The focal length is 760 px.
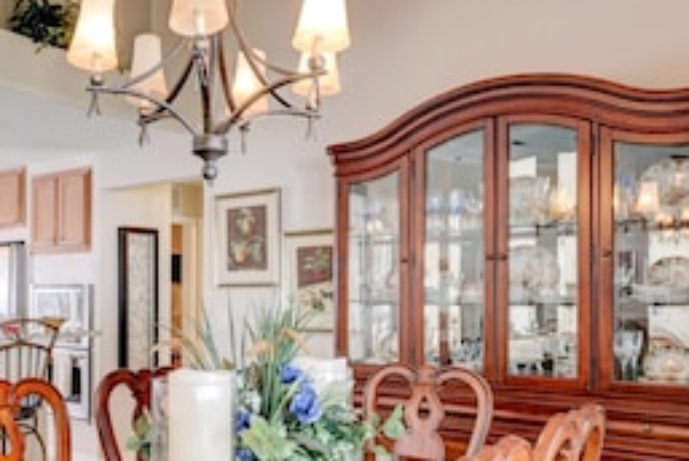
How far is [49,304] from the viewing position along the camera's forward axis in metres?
5.53

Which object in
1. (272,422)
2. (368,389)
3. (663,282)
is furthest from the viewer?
(663,282)

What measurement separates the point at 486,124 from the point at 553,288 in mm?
733

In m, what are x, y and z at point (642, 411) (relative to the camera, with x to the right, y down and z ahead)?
(1.06, 0.69, 3.21)

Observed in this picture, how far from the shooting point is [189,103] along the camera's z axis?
4.73 metres

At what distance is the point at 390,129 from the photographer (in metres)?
3.72

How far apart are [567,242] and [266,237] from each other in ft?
5.45

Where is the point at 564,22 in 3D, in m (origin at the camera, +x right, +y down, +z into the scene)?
(0.90, -0.90, 3.86)

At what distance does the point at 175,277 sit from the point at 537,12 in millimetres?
3208

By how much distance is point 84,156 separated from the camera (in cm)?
546

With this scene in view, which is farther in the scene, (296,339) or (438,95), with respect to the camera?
(438,95)

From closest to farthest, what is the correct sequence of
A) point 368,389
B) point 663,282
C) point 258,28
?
point 368,389, point 663,282, point 258,28

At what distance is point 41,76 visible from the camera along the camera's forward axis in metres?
3.72

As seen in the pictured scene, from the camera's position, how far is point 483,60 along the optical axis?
4005mm

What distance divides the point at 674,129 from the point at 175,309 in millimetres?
3615

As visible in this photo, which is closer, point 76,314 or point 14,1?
point 14,1

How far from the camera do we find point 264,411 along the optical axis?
1705mm

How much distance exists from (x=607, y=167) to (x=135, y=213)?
3364mm

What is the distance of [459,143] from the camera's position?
363cm

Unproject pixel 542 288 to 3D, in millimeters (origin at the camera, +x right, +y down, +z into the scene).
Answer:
(770, 255, 3496)

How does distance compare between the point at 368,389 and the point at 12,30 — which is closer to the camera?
the point at 368,389

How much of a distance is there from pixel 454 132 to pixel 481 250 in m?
0.52

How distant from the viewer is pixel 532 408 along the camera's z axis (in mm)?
3325
